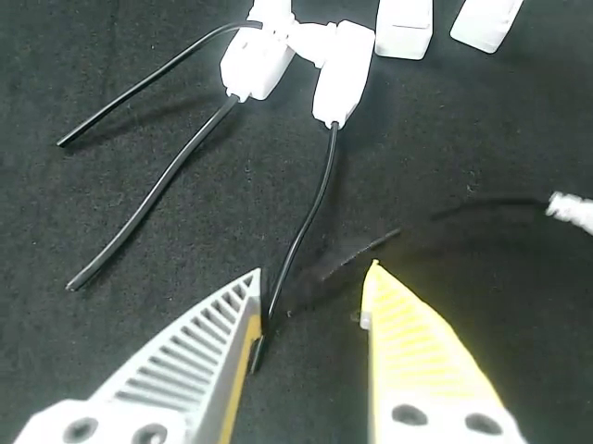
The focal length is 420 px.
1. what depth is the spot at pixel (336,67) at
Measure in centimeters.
It's about 21.6 centimeters away.
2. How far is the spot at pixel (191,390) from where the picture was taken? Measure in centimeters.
About 8.1 centimeters from the camera.
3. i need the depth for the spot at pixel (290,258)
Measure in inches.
About 7.9 inches.
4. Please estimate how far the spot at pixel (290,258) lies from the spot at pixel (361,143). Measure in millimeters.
My estimate is 76 millimeters.
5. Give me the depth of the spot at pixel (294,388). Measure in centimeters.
The spot at pixel (294,388) sits about 18.3 centimeters away.
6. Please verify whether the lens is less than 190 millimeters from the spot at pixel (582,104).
Nope
